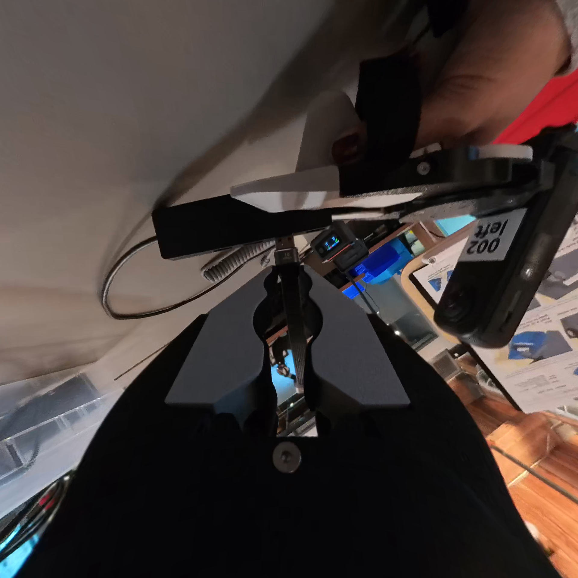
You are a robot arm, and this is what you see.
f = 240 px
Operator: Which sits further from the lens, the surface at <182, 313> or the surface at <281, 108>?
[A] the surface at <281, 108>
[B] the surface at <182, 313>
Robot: B
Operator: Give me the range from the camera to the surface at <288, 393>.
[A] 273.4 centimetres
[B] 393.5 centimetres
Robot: B
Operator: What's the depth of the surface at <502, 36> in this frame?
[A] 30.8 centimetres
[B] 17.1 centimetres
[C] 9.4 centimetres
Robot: C
